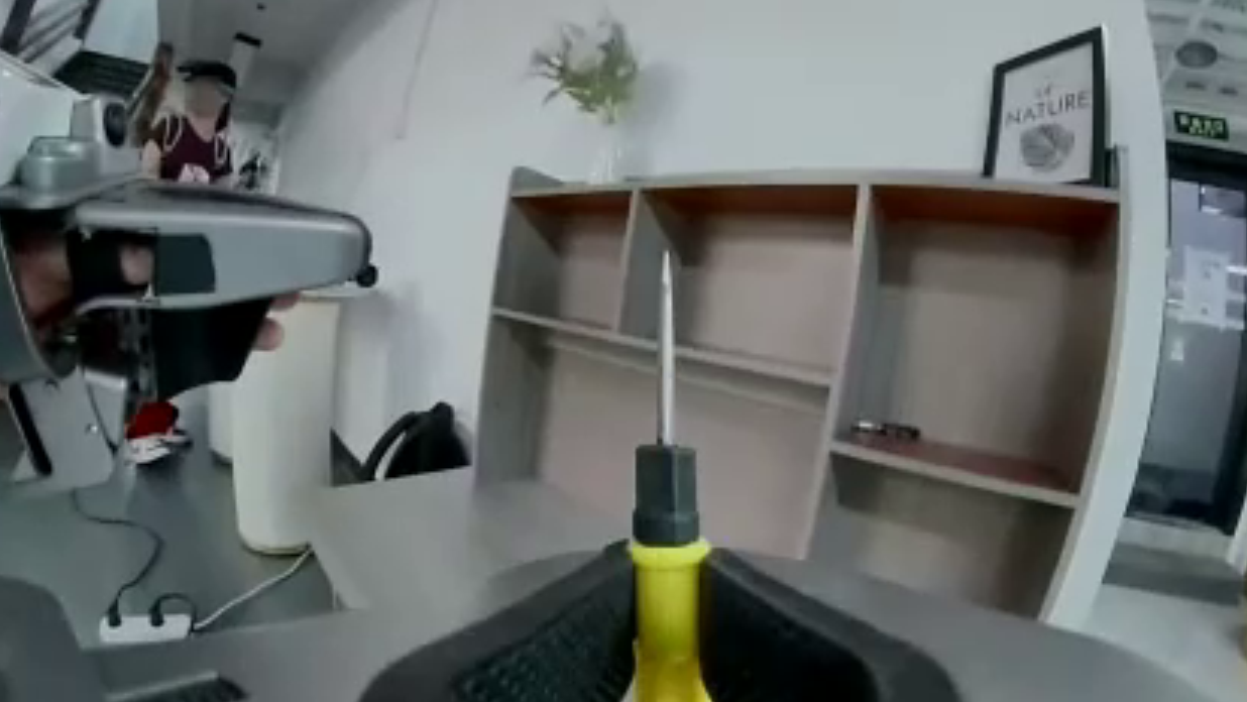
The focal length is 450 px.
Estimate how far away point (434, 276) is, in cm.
124.7
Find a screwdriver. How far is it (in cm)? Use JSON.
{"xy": [667, 546], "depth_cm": 10.6}
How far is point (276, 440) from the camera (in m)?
0.994
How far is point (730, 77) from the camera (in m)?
0.730
